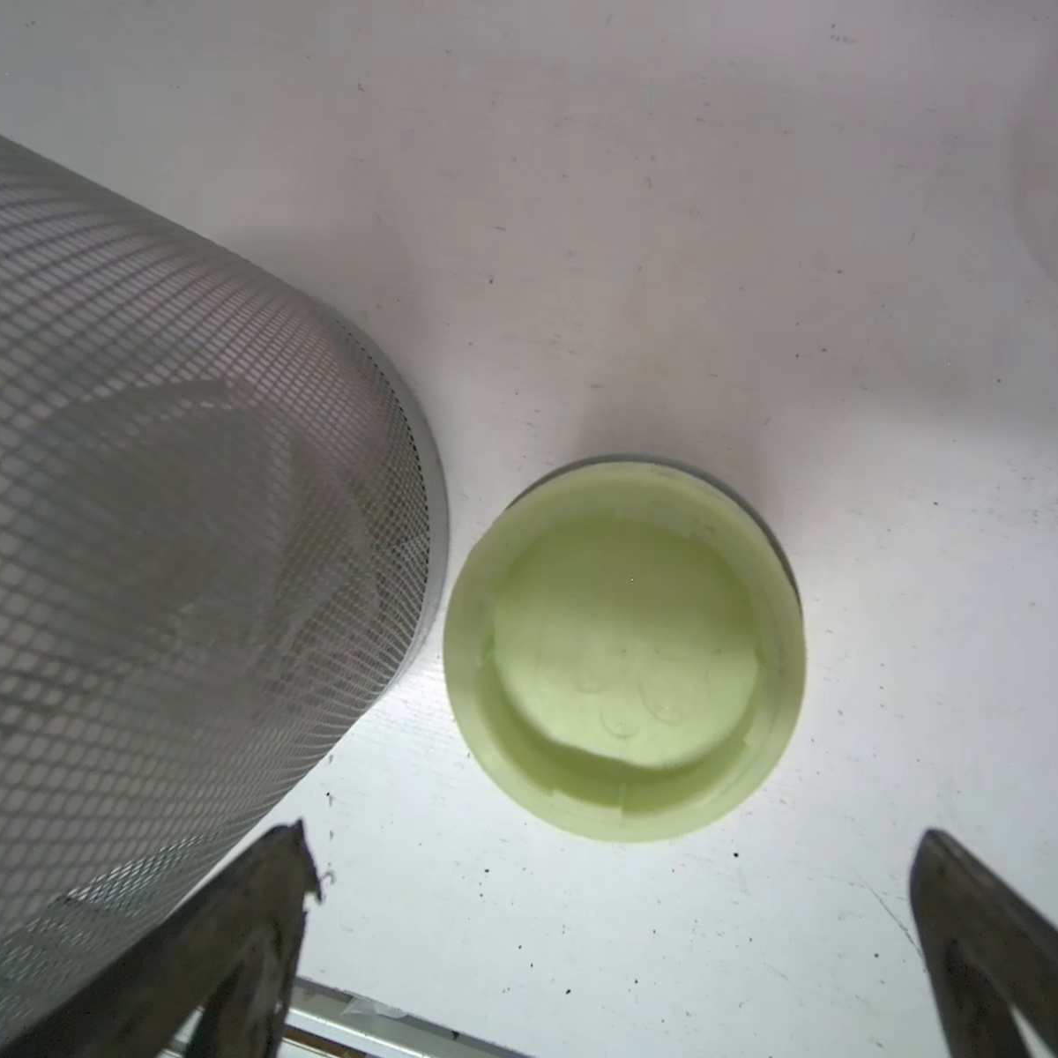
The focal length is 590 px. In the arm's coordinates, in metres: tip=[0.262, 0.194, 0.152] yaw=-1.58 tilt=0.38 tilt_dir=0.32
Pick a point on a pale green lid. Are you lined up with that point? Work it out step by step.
Pale green lid: at (624, 622)
Where the gripper would land: (632, 735)
Gap right in the picture: about -0.001 m
Gap up in the picture: about 0.026 m
Picture right, in the arm's axes = (cos(yaw), sin(yaw)) = (cos(-1.58), sin(-1.58)) = (-0.009, -1.000)
Picture up, in the arm's axes = (-sin(yaw), cos(yaw)) = (1.000, -0.009)
Move = gap right * picture right + gap up * picture up = -0.001 * (-0.009, -1.000) + 0.026 * (1.000, -0.009) = (0.026, 0.001) m
Goal = tip + move = (0.262, 0.194) + (0.026, 0.001) = (0.288, 0.195) m
Distance to move = sqrt(0.026^2 + 0.001^2) = 0.026 m
Lined up (within 0.02 m)? 0.026 >= 0.02, so no
